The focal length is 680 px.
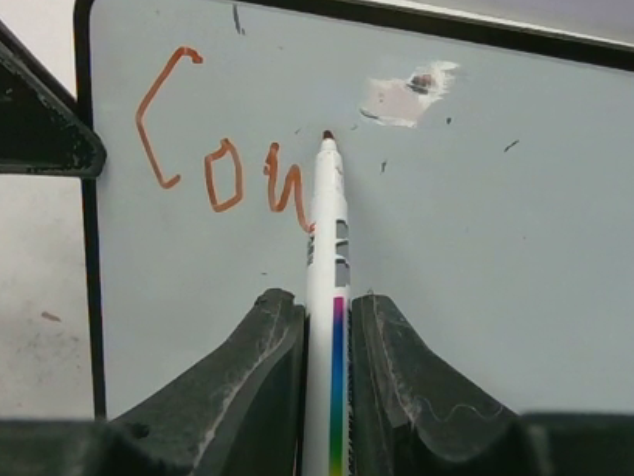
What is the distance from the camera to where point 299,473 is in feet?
0.351

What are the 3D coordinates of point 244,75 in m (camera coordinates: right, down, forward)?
(-0.024, -0.053, 0.221)

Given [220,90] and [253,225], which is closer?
[220,90]

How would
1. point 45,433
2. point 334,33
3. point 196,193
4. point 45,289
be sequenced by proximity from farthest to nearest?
point 45,289, point 196,193, point 334,33, point 45,433

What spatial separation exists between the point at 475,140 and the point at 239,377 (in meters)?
0.136

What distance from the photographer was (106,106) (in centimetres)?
23.5

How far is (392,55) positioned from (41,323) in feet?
0.873

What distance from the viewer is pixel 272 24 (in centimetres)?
21.2

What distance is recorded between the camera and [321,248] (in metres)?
0.160

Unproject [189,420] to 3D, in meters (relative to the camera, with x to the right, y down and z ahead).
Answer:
(-0.014, 0.020, 0.076)

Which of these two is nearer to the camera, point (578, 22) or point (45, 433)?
point (45, 433)

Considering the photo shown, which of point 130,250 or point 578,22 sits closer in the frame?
point 130,250

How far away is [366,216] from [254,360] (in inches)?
5.20

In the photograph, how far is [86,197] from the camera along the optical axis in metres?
0.253

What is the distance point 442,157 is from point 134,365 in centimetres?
15.8

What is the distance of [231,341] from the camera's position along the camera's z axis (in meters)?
0.107

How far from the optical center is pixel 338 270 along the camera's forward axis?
0.154 m

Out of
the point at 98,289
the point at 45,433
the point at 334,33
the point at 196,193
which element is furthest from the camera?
the point at 98,289

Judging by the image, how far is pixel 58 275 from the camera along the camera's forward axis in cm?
39.5

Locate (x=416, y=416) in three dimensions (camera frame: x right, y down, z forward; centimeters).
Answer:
(1.1, 2.0, 7.7)

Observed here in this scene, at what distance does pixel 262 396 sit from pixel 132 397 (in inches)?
8.78

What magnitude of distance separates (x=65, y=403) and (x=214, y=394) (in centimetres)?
29.0

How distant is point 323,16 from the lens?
205 mm
